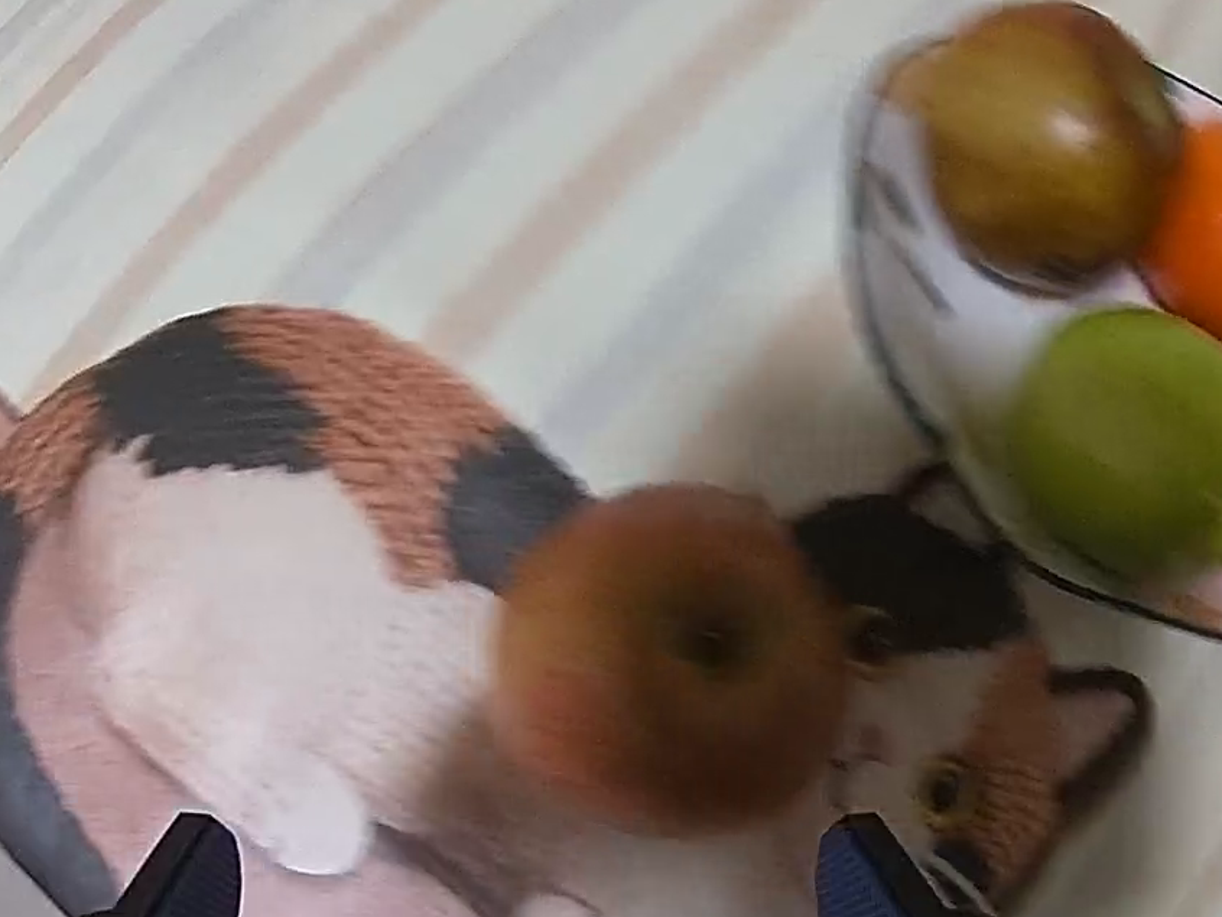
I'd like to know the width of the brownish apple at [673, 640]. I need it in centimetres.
Around 5 centimetres across.

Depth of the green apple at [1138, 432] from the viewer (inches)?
5 inches from the camera.

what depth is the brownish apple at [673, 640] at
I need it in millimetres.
Estimated at 125 millimetres.

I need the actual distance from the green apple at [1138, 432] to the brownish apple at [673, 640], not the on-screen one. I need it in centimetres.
Approximately 9 centimetres.

